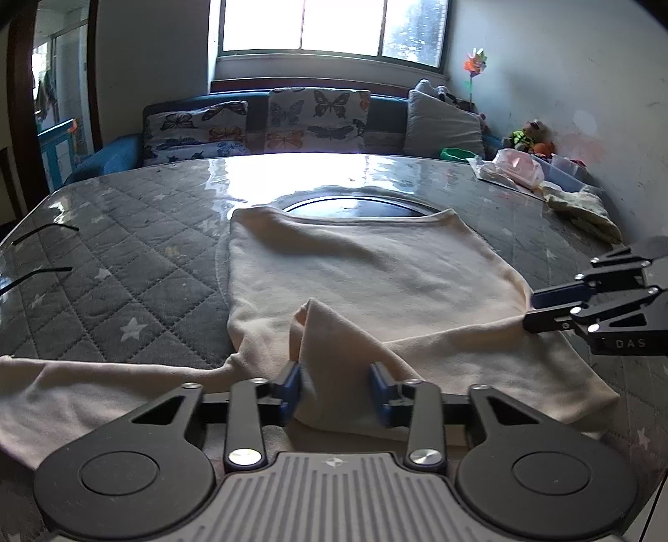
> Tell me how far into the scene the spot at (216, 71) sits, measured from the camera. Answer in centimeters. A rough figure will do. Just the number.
180
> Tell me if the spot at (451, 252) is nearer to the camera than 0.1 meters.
no
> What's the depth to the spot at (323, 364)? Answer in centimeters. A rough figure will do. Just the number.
16
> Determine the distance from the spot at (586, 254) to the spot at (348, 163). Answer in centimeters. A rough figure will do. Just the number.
45
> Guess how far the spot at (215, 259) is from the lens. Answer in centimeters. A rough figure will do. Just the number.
27
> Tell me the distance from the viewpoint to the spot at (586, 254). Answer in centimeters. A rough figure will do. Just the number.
37
